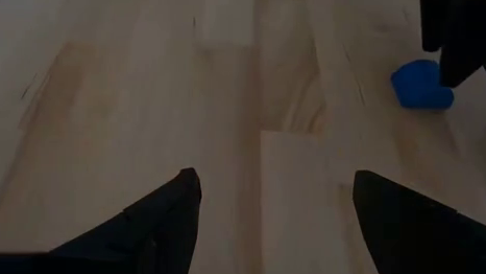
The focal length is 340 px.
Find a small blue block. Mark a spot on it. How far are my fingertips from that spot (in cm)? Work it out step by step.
Where the fingertips would meet: pixel (283, 189), depth ≈ 11.0 cm
Small blue block: pixel (421, 94), depth ≈ 23.4 cm
Ahead = object depth - fingertip depth = 23.4 - 11.0 = 12.4 cm
Right of the fingertips ≈ 10.8 cm
Down from the fingertips ≈ -4.4 cm
Straight-line distance = √(ahead² + right² + down²) = √(12.4² + 10.8² + (-4.4)²) = 17.0 cm
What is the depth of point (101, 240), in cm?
6.2
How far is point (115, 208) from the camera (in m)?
0.175
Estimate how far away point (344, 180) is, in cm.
20.3
